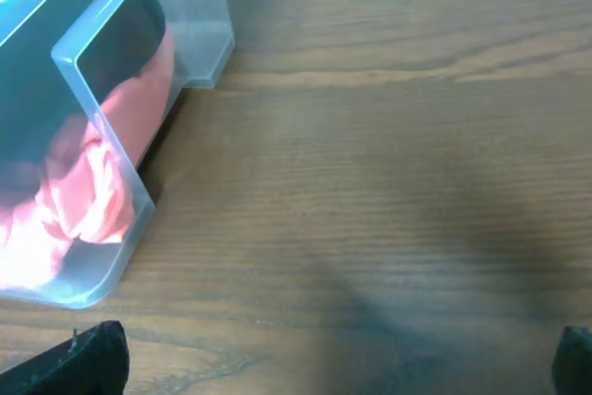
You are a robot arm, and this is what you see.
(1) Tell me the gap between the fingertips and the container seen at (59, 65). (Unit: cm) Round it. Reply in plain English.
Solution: I'd put it at 17 cm.
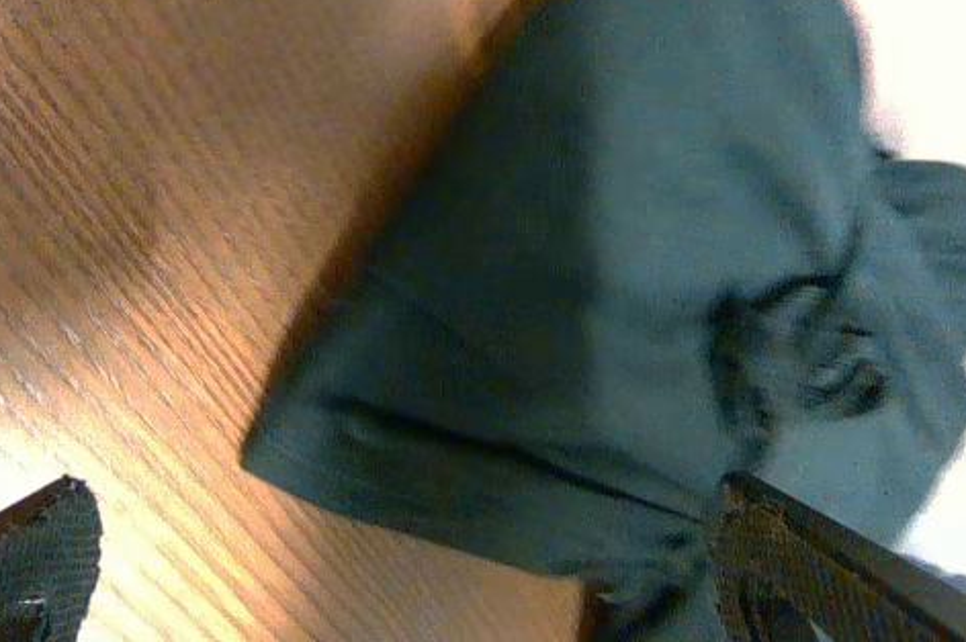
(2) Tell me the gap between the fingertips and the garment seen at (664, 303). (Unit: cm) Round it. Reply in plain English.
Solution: I'd put it at 13 cm.
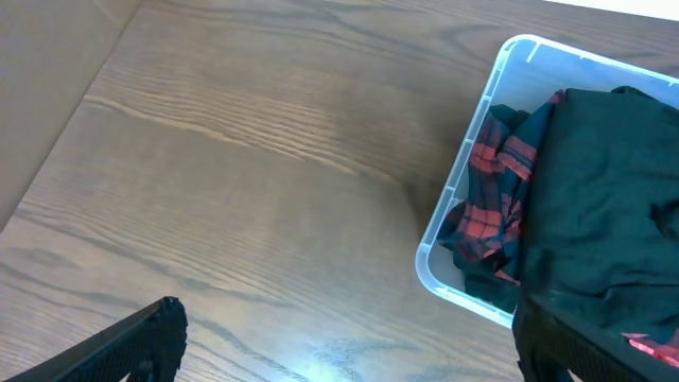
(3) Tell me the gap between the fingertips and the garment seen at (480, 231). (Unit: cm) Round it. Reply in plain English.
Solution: I'd put it at 24 cm.
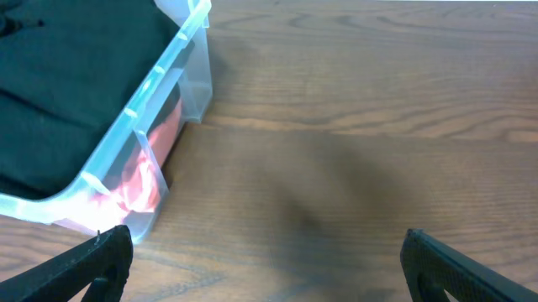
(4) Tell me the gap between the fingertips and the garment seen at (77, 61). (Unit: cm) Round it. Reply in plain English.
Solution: I'd put it at 25 cm.
